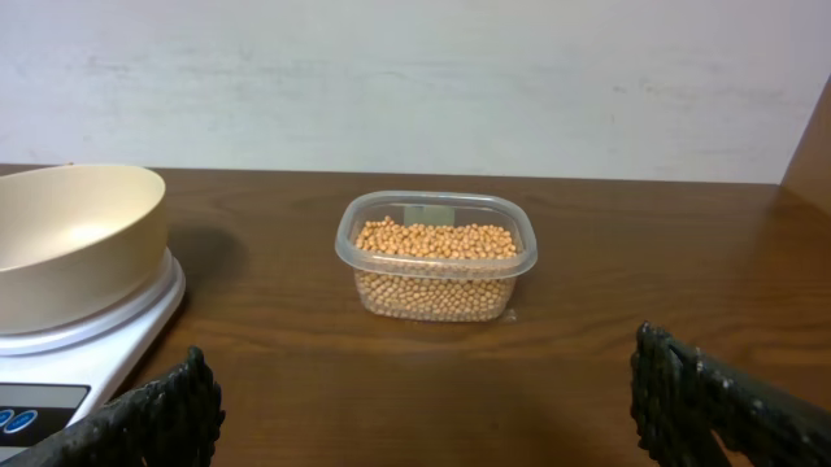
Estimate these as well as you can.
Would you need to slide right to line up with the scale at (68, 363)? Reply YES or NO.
NO
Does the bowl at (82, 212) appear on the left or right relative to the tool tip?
left
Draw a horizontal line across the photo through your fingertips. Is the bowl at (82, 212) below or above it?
above
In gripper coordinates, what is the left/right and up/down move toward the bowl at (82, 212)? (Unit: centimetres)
left 29.3 cm and down 6.7 cm
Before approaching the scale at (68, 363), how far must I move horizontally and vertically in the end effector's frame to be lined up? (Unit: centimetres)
left 23.1 cm and down 12.6 cm
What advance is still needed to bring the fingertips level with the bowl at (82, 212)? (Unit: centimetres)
about 26.9 cm
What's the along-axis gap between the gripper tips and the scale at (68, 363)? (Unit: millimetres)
about 144 mm
